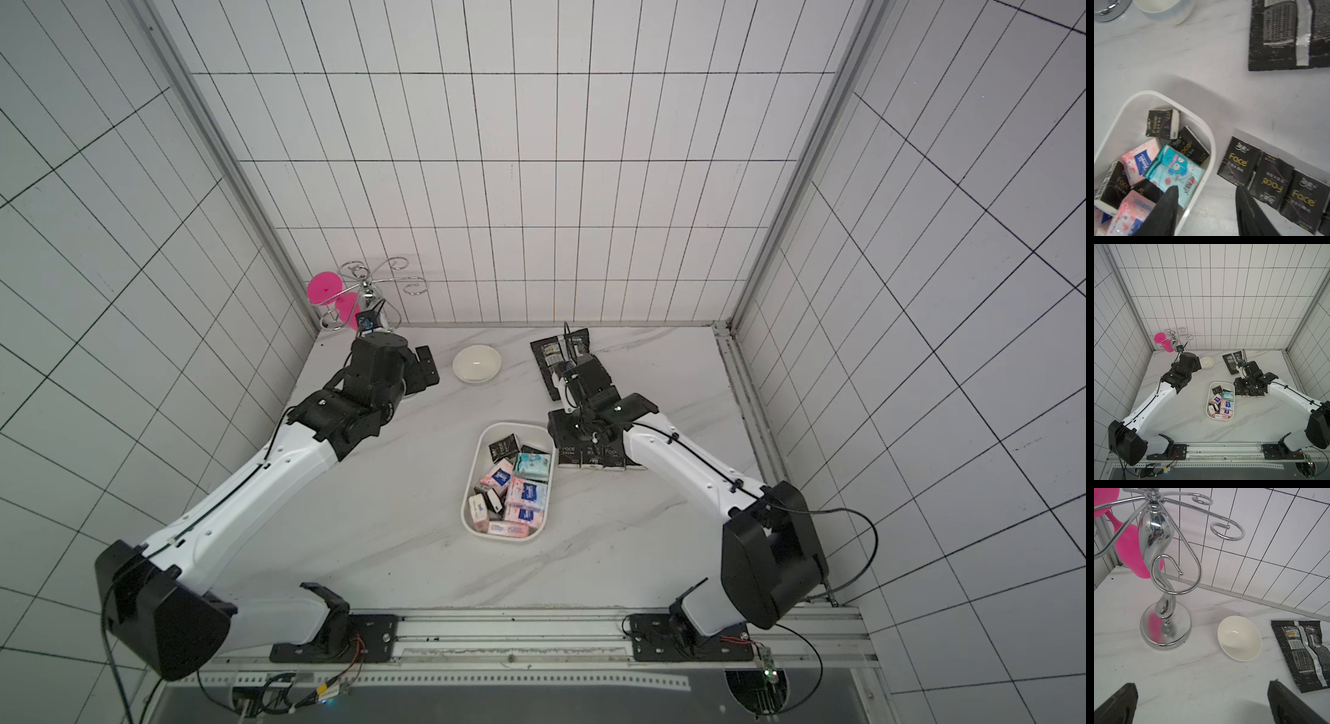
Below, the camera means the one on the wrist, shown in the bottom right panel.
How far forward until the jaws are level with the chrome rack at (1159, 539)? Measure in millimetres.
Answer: Approx. 158 millimetres.
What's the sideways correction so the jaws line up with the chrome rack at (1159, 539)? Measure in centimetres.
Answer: Left: 5.7 centimetres.
